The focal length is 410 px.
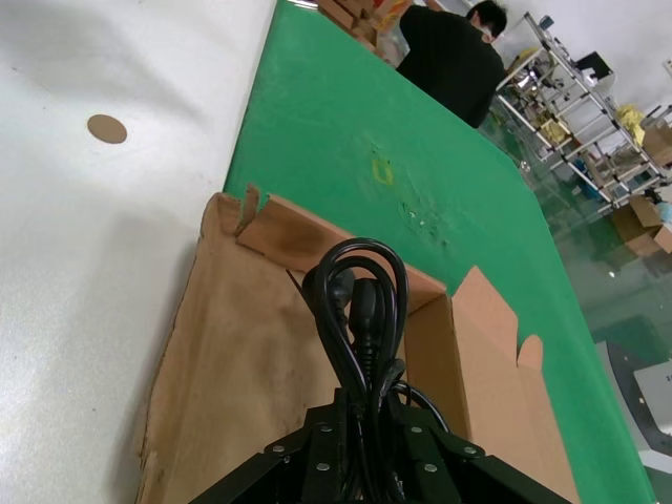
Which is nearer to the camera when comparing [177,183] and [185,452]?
[185,452]

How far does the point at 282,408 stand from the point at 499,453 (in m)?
0.167

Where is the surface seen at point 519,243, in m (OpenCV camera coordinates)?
(0.282, -0.018, 0.640)

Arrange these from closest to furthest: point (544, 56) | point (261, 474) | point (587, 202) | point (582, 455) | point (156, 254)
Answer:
point (261, 474) < point (156, 254) < point (582, 455) < point (544, 56) < point (587, 202)

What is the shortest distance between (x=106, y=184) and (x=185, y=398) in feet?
0.500

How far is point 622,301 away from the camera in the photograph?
353.5cm

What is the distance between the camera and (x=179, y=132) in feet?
1.102

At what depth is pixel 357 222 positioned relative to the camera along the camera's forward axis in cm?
41.6

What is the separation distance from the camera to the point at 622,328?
3208mm

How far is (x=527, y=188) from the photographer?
2.623 feet

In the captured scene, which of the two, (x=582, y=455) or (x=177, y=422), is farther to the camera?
(x=582, y=455)

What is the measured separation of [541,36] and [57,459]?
4380mm

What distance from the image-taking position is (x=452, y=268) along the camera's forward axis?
48.2 cm

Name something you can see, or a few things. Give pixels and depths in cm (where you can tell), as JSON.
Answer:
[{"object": "box floor", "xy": [232, 358], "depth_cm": 25.6}, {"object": "cable", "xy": [362, 305]}]

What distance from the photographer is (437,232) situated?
0.504 meters

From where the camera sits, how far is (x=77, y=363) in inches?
8.29

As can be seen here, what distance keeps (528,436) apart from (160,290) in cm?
35.3

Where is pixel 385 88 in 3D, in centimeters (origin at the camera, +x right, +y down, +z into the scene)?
(7.4, -25.9, 63.9)
